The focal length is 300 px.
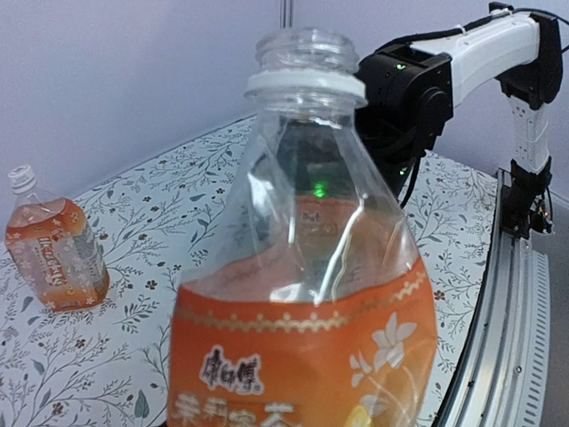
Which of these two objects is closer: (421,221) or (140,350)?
(140,350)

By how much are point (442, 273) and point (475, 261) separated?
0.254 ft

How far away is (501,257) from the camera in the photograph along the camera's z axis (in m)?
0.426

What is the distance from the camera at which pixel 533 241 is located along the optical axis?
1.491 feet

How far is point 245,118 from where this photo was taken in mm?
877

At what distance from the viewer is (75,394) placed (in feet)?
0.788

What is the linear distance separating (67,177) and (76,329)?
1.183 feet

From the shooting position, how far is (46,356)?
0.269 m

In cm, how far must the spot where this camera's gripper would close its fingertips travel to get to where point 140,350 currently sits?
28.5

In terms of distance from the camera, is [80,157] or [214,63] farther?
[214,63]

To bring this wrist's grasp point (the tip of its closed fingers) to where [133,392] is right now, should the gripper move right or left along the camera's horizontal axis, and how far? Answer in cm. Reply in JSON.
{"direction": "left", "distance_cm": 15.9}

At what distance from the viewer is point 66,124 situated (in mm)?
480

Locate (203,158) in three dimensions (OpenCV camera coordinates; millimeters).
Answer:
(-177, -115, 661)

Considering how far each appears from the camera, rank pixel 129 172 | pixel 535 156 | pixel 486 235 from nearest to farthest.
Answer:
pixel 535 156 < pixel 486 235 < pixel 129 172

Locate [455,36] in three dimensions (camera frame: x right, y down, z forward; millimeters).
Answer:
(168, -168, 227)

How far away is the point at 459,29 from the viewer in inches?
9.20

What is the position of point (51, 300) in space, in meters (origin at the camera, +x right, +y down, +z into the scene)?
(-0.300, 0.117, 0.303)

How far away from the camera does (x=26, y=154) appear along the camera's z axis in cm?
43.0

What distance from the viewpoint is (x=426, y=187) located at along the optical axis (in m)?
0.597

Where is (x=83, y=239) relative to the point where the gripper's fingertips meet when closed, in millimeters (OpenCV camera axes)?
(-226, -18, 199)

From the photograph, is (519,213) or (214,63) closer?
(519,213)

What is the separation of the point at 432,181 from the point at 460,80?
443 millimetres

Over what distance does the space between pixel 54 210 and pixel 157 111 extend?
0.456 metres

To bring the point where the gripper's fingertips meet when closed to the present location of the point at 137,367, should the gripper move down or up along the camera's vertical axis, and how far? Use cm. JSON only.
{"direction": "down", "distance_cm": 12.5}

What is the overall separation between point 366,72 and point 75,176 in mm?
596

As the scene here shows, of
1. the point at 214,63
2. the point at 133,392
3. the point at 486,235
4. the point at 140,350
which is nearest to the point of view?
the point at 133,392

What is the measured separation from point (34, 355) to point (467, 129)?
1.021m
